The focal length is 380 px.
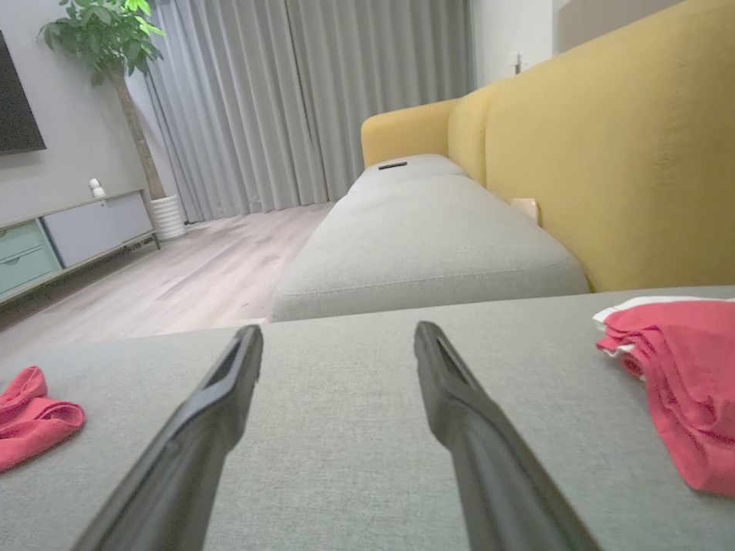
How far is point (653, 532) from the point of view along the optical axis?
0.584ft

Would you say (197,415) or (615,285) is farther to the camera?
(615,285)

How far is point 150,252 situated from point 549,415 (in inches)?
127.71

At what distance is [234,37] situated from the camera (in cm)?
345.4

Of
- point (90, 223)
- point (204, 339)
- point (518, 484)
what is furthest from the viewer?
point (90, 223)

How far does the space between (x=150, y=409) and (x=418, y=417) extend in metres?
0.241

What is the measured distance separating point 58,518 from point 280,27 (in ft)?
13.086

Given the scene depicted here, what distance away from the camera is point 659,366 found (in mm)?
241

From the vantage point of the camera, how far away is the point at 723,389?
0.218 metres

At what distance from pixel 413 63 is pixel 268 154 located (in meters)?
1.544

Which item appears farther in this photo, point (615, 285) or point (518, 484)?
point (615, 285)

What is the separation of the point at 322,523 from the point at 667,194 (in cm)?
58.3

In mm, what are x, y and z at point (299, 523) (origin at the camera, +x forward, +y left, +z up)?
(200, 38, -141)

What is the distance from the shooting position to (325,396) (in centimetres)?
30.1

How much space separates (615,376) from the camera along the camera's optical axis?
0.284m

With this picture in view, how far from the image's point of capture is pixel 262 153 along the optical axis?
3778mm

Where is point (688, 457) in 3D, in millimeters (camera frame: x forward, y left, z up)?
(207, -176, -99)

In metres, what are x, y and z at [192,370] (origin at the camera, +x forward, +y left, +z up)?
(0.376, 0.184, -0.099)

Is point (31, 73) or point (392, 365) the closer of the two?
point (392, 365)

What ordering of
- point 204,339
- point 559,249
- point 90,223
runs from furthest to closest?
point 90,223, point 559,249, point 204,339

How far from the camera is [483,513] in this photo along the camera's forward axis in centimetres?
6.1

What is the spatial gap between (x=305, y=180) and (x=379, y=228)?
10.334ft

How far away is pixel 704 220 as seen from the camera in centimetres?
52.0
